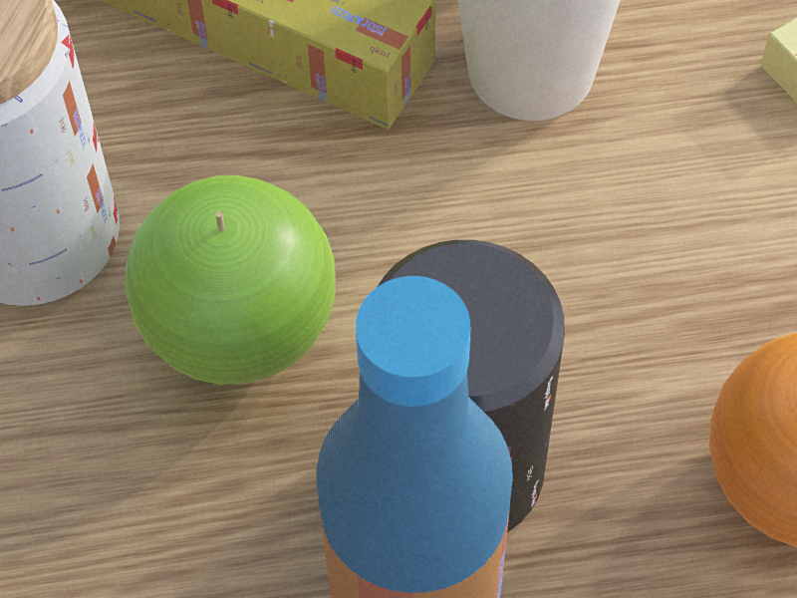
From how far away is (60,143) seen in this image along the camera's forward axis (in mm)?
655

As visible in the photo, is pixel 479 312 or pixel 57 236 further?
pixel 57 236

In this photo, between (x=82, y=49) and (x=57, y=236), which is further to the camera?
(x=82, y=49)

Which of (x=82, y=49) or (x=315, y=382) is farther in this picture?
(x=82, y=49)

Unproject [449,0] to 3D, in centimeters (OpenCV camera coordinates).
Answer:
(2.3, -13.6, 81.1)

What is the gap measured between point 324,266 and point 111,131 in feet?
0.495

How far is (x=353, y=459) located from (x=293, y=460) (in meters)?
0.186

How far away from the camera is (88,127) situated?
0.677m

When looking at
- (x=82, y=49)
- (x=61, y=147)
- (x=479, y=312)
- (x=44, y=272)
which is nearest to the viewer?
(x=479, y=312)

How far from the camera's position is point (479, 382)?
0.578m

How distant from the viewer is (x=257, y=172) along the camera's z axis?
766 mm

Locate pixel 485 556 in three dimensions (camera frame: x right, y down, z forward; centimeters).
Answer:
(2.7, 7.9, 54.9)

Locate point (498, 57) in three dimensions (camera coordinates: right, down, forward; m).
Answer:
(0.041, -0.100, 0.738)

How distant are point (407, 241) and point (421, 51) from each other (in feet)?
0.282

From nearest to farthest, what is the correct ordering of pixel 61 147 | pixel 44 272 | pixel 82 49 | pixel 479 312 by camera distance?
1. pixel 479 312
2. pixel 61 147
3. pixel 44 272
4. pixel 82 49

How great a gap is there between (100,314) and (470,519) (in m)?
0.259

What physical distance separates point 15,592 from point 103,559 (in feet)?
0.113

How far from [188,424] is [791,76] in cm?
30.0

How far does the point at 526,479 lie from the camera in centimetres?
64.6

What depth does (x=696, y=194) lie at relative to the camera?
75.8 cm

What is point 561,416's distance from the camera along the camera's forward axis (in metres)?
0.707

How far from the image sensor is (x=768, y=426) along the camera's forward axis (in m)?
0.630

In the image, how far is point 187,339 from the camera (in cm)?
66.4
